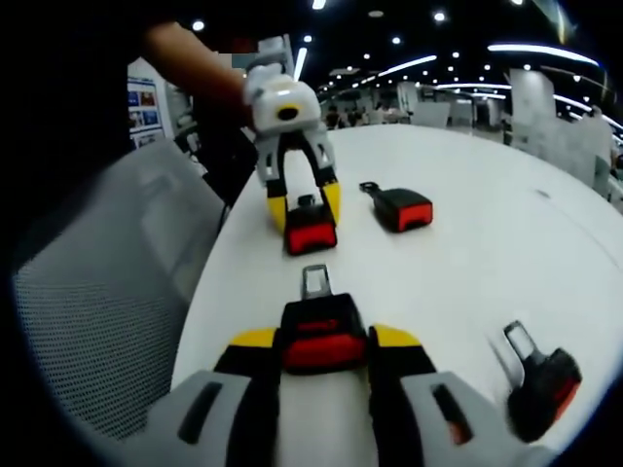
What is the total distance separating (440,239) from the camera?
0.600 ft

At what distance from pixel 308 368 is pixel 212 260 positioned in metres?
0.182

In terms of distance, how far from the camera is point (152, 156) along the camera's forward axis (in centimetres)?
20.9

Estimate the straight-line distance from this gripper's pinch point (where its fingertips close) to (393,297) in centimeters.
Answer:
5.7

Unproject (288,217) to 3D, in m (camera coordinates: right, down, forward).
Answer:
(-0.032, -0.023, 0.222)

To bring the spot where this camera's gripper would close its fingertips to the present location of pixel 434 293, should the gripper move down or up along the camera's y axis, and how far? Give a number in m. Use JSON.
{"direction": "up", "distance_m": 0.020}

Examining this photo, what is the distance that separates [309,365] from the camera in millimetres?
98

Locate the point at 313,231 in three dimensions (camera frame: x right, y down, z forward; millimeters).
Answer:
(-4, -7, 192)

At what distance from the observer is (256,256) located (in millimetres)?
217

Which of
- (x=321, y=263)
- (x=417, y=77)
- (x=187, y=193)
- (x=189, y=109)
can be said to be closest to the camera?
(x=321, y=263)

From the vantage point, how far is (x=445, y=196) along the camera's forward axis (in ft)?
0.859

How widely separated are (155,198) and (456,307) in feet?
1.098

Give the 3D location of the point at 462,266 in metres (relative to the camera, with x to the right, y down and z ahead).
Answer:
(0.128, 0.025, 0.148)

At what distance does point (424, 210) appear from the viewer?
0.191m

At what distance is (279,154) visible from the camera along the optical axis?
0.234m

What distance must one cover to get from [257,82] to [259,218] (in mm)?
192

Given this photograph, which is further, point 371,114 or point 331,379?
point 371,114

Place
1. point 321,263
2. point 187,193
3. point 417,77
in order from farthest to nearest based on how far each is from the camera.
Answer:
1. point 417,77
2. point 187,193
3. point 321,263

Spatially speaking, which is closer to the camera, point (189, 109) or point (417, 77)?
point (189, 109)

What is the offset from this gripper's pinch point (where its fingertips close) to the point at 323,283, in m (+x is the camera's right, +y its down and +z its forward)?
(0.001, -0.025, 0.037)

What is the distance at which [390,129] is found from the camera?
103.9 cm

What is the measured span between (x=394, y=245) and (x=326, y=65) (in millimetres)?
5866

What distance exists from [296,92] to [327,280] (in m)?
0.184

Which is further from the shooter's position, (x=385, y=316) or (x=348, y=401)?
(x=385, y=316)

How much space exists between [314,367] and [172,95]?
281.7 centimetres

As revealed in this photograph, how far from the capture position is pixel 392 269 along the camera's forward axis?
0.165 m

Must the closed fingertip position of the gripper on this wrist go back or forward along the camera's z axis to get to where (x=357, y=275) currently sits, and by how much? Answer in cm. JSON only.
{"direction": "forward", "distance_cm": 4.2}
